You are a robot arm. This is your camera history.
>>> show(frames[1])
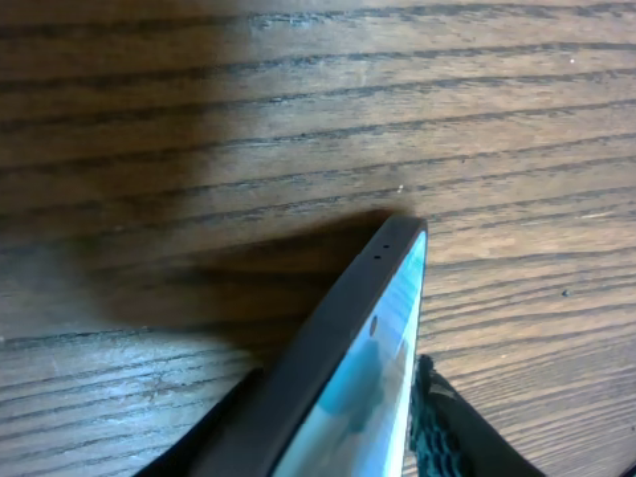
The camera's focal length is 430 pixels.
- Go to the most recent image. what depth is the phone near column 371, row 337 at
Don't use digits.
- seven centimetres
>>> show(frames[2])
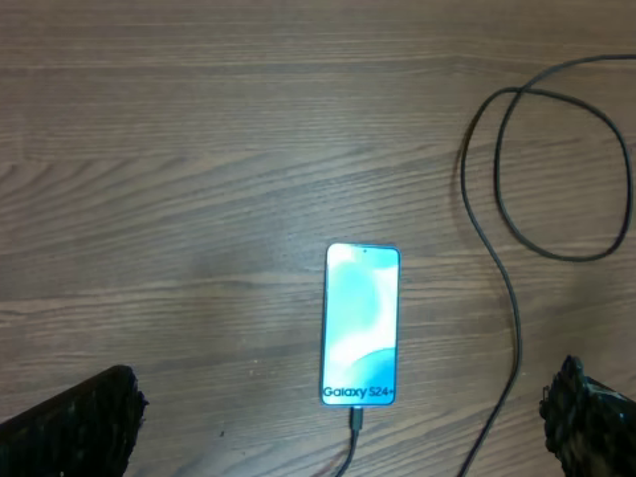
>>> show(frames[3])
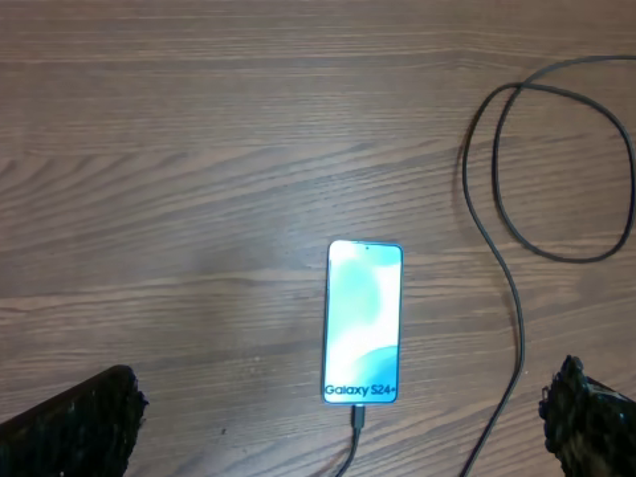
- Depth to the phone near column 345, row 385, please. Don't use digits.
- forty-two centimetres
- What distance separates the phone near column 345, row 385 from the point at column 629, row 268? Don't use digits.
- thirty-six centimetres
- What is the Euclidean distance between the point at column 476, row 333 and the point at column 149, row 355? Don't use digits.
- thirty-three centimetres
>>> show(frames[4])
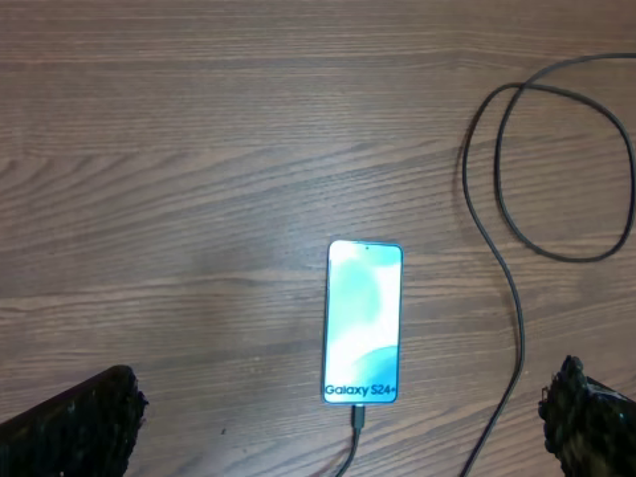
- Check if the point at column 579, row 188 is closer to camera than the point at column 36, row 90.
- no
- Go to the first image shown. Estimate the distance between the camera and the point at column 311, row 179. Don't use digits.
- nine centimetres
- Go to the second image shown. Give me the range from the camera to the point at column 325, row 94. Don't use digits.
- forty-five centimetres
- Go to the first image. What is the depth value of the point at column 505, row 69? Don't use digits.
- nine centimetres
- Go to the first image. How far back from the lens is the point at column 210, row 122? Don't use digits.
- eight centimetres
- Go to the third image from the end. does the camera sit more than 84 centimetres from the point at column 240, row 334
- no
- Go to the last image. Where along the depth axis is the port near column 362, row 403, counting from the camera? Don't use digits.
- forty-two centimetres
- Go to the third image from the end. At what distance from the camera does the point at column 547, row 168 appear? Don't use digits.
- forty-eight centimetres
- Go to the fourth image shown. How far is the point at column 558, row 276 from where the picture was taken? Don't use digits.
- forty-six centimetres
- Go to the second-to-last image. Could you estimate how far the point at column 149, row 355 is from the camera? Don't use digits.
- forty centimetres
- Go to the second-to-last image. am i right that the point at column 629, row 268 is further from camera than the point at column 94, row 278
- yes
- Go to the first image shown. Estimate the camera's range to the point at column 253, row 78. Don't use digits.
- eight centimetres
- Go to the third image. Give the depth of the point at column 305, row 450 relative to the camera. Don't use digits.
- forty-two centimetres
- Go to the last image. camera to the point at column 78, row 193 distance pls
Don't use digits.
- forty-one centimetres
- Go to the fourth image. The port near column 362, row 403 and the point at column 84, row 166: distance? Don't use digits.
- thirty-four centimetres
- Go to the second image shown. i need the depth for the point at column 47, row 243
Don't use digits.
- forty-one centimetres
